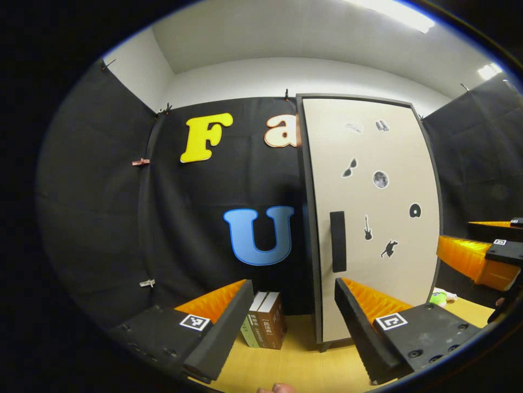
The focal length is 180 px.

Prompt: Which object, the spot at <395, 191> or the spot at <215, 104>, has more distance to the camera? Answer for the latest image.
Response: The spot at <215, 104>

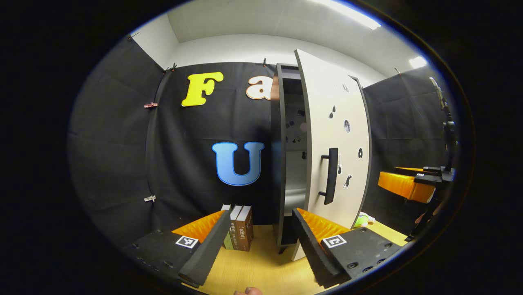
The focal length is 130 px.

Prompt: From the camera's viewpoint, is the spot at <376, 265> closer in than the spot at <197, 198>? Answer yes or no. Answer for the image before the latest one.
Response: Yes

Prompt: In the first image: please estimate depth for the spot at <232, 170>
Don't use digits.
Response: Eighty-four centimetres

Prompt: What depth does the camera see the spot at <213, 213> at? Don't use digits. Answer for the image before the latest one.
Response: Eighty-one centimetres

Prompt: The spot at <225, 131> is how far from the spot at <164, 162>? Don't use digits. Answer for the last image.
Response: Forty-nine centimetres

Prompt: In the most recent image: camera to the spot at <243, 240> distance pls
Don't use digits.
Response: Forty-seven centimetres

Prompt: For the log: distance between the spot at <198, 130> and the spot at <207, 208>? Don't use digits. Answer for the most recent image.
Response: Fifty-nine centimetres

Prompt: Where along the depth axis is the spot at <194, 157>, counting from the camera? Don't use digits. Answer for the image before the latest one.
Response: Eighty-five centimetres

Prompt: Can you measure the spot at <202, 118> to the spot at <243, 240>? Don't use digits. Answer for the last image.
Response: Eighty-four centimetres

